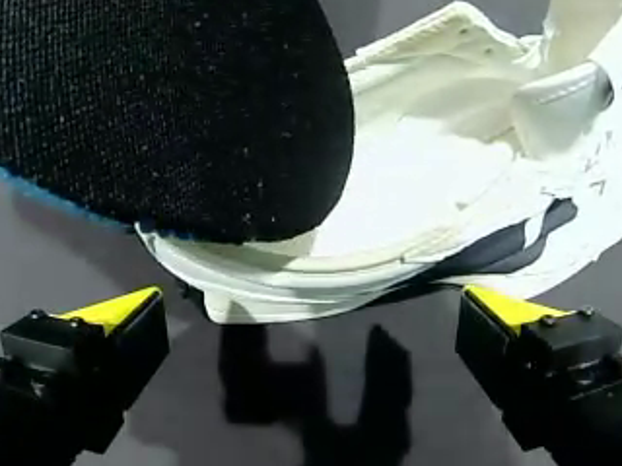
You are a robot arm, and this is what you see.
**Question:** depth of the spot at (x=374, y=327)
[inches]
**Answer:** 8.0 in.

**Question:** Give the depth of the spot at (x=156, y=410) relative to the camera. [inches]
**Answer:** 7.5 in.

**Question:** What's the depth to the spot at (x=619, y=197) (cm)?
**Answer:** 17.0 cm.

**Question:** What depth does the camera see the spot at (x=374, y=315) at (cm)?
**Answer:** 20.5 cm.

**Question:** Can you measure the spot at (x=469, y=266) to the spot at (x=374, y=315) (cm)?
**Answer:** 6.6 cm.

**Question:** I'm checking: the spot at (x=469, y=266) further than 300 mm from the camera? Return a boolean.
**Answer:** False

